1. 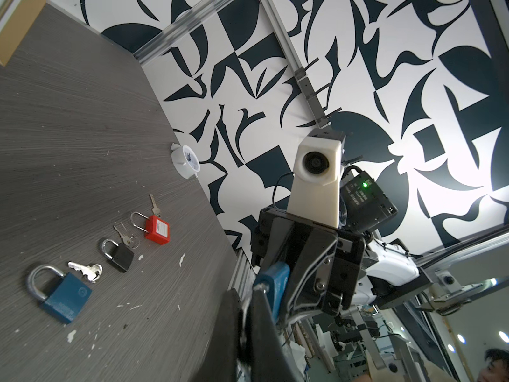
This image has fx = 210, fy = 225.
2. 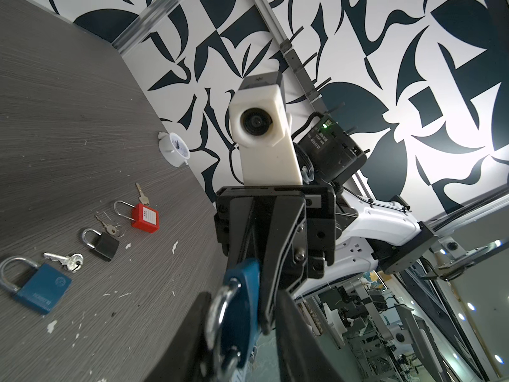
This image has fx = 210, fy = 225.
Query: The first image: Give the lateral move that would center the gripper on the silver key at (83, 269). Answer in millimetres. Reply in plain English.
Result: The left-right offset of the silver key at (83, 269) with respect to the end effector is 196 mm left.
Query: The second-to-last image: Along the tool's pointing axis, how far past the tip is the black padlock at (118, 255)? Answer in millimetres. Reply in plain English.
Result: The along-axis distance from the fingertips to the black padlock at (118, 255) works out to 176 mm.
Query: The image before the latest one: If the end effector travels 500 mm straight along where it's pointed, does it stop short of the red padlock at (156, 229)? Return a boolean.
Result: false
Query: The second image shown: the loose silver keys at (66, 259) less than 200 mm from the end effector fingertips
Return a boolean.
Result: false
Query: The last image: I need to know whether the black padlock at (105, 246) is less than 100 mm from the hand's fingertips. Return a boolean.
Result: false
